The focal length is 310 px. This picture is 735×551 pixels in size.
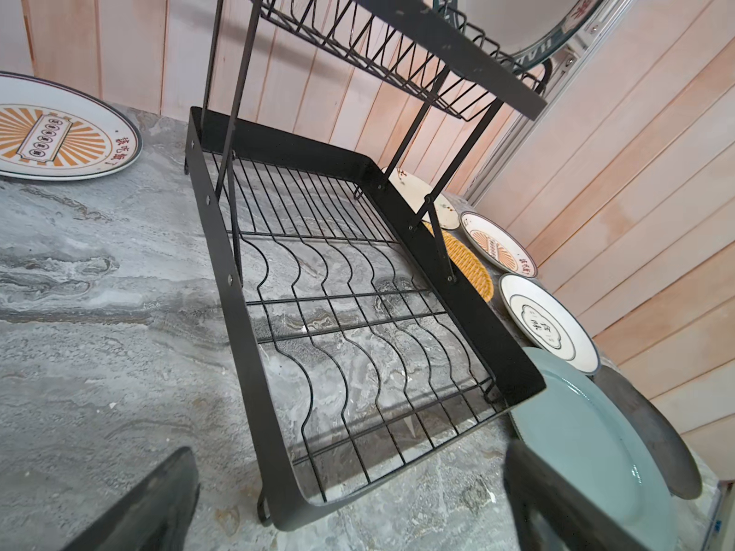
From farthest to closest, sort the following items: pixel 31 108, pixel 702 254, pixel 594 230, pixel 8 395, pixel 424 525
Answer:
pixel 594 230
pixel 702 254
pixel 31 108
pixel 424 525
pixel 8 395

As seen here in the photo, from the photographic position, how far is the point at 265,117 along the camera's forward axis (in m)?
0.540

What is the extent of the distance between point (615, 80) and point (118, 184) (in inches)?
36.22

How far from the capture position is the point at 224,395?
22.9 centimetres

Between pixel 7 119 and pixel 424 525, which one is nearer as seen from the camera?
pixel 424 525

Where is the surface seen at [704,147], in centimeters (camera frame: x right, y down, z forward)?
(60.2, -21.4, 60.2)

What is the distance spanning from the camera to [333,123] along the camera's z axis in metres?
0.606

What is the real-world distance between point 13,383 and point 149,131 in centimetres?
34.2

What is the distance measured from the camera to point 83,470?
164mm

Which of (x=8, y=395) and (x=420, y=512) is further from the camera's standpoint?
(x=420, y=512)

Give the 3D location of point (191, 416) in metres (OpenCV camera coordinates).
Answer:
(-0.124, 0.093, 0.209)

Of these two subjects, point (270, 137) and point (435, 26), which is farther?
point (270, 137)

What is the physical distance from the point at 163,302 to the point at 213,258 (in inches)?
2.17

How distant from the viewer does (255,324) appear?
0.283 meters

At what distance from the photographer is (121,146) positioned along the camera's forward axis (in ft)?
1.121

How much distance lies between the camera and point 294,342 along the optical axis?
11.46 inches

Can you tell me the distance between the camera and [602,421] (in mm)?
429

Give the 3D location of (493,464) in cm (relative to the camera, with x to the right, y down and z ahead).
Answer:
(12.4, 17.6, 31.2)

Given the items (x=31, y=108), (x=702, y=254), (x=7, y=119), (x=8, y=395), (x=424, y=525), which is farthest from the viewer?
(x=702, y=254)

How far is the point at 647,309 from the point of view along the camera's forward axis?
64.9 cm

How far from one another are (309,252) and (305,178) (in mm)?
178

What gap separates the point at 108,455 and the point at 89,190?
24.7 centimetres

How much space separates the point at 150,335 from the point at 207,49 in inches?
16.28
